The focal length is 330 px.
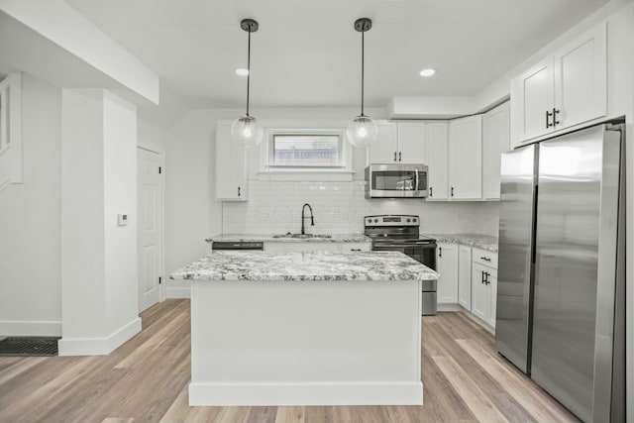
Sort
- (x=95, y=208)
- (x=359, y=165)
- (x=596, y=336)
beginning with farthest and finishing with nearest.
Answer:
(x=359, y=165) → (x=95, y=208) → (x=596, y=336)

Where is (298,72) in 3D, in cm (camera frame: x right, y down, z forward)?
(-19, -142, 337)

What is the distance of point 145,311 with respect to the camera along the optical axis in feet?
13.3

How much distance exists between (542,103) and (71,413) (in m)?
3.88

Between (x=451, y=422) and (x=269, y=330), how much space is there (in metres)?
1.22

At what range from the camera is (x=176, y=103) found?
4168 mm

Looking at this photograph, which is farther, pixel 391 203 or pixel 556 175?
pixel 391 203

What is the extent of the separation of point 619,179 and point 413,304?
1351 millimetres

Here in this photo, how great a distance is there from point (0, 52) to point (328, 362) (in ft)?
9.85

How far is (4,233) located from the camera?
3.18m

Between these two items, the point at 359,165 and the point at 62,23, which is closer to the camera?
the point at 62,23

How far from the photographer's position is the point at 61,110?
299 centimetres

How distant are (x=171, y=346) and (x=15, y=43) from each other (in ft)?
8.47

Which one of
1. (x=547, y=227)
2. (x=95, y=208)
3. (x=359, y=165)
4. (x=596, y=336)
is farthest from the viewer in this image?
(x=359, y=165)

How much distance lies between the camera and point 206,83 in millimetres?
3660

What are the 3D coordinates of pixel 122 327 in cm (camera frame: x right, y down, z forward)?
(-185, 110, 313)

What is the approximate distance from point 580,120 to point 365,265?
168 cm

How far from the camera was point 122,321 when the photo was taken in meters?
3.14

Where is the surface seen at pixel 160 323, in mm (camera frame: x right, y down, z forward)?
(-1723, 1236, 3639)

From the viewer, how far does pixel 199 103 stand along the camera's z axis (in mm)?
4352

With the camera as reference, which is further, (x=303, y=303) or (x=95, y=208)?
(x=95, y=208)

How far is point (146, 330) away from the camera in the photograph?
3443 mm

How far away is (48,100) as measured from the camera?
10.3 feet
